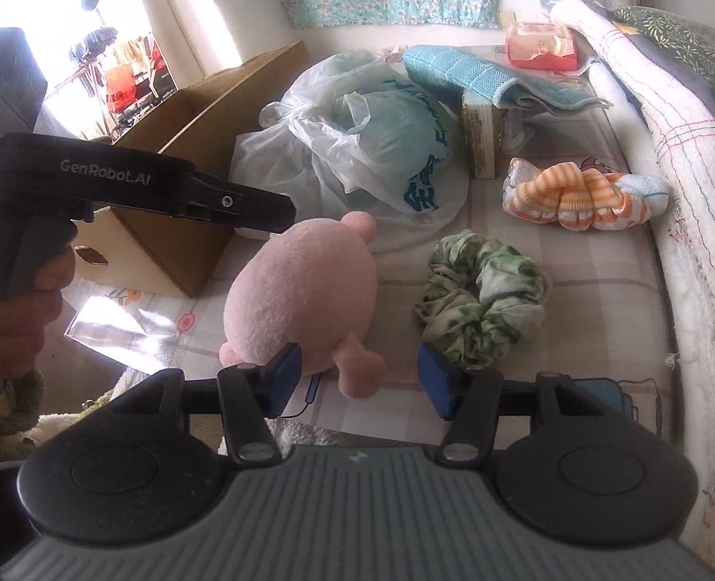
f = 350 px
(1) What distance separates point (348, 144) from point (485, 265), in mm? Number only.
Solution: 119
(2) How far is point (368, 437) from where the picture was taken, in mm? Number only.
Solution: 186
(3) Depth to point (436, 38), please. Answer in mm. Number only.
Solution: 1528
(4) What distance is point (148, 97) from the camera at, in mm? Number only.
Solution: 1549
